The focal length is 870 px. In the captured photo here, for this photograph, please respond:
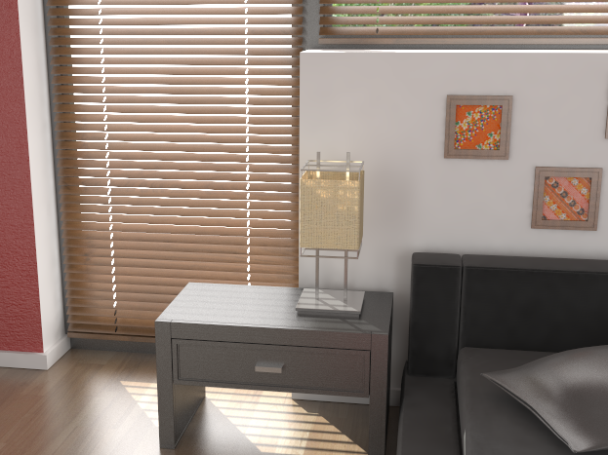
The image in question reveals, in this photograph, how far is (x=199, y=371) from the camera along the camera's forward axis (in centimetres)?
261

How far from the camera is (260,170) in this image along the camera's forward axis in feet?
10.4

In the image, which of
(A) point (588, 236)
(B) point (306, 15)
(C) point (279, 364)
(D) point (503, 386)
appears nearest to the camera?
(D) point (503, 386)

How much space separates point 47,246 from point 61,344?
1.34 feet

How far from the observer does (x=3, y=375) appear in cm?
321

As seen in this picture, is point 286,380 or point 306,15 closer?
point 286,380

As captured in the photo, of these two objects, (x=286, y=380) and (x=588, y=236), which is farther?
(x=588, y=236)

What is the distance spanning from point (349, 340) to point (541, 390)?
0.56 metres

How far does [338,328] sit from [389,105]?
749 millimetres

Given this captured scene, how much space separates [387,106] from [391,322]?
692 millimetres

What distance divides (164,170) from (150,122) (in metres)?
0.18

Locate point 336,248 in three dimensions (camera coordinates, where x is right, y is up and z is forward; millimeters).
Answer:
(96, -65, 2606)

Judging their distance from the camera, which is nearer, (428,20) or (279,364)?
(279,364)

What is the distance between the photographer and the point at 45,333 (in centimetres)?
328

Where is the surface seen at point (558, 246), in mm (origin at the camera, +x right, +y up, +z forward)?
(817, -60, 2820)

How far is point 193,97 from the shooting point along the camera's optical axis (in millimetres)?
3156

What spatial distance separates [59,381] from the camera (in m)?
3.17

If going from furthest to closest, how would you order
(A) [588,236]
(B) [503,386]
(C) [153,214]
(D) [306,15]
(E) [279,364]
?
(C) [153,214]
(D) [306,15]
(A) [588,236]
(E) [279,364]
(B) [503,386]

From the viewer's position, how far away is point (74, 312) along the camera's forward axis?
3408mm

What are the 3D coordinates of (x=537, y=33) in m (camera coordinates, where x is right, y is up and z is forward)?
(0.78, 0.65, 2.93)

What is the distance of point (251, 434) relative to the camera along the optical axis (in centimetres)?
279

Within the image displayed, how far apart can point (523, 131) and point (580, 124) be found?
0.17 meters

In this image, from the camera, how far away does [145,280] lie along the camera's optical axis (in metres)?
3.34
